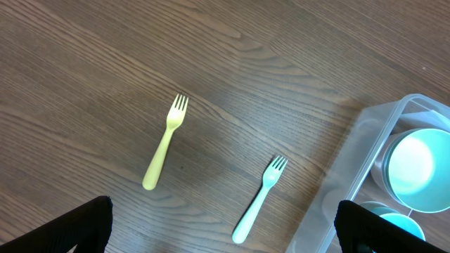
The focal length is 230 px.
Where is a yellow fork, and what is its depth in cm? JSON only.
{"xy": [177, 112], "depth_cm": 36.4}
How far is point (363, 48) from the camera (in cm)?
38.2
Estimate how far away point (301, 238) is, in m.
0.379
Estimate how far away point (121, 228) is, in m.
0.368
